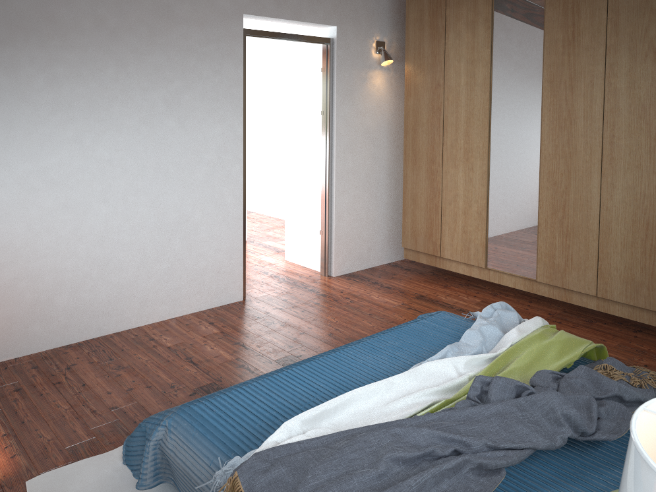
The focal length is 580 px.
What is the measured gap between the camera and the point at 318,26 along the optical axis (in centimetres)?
471

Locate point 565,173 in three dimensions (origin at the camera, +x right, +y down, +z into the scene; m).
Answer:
(1.67, -0.51, 4.03)

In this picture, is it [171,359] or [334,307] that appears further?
[334,307]

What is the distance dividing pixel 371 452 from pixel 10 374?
2385 millimetres

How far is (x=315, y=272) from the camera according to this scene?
5.33m

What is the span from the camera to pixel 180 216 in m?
4.09

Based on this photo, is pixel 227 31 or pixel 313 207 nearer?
pixel 227 31

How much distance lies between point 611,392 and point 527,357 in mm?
430

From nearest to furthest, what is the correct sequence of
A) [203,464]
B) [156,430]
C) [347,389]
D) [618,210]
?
[203,464]
[156,430]
[347,389]
[618,210]

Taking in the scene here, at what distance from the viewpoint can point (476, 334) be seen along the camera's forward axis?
2986 mm

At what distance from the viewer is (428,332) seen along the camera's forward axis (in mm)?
3226

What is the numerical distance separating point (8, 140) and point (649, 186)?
12.8ft

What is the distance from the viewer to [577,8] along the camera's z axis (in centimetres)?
372

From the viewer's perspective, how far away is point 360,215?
529cm

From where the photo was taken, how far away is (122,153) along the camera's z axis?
12.2 feet

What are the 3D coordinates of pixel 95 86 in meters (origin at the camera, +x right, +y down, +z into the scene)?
(-1.46, -1.00, 3.51)

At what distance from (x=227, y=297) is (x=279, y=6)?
7.46 feet

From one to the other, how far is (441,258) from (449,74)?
5.14 ft

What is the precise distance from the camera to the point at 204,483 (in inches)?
81.6

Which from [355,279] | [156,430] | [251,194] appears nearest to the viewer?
[156,430]

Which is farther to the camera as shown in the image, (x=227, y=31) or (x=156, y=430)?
(x=227, y=31)

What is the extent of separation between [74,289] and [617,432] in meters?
3.05

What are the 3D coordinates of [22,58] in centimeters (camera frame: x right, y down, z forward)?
(-178, -108, 320)
